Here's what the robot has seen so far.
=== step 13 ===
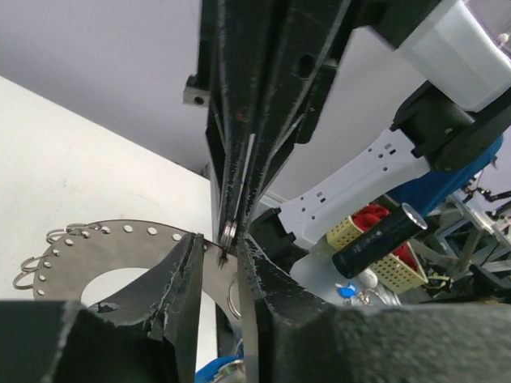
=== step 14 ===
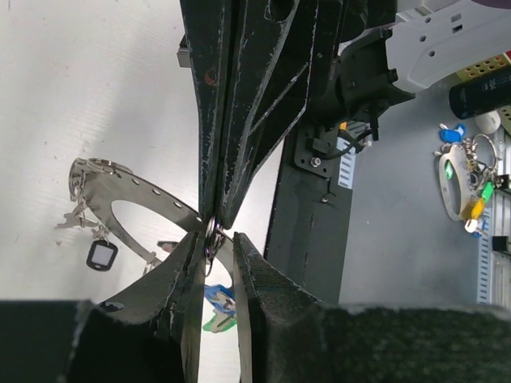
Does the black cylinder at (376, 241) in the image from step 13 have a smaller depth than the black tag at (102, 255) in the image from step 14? nope
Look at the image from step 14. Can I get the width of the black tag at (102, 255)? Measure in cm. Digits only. 2.6
